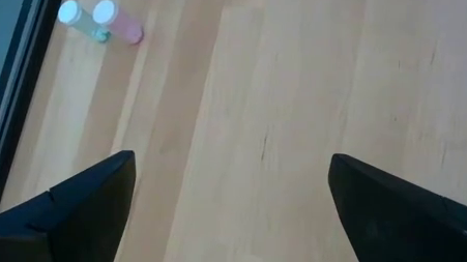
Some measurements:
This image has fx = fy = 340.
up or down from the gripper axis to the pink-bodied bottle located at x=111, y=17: up
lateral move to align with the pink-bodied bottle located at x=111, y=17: left 10.4 cm
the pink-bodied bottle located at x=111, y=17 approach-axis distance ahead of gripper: 25.7 cm
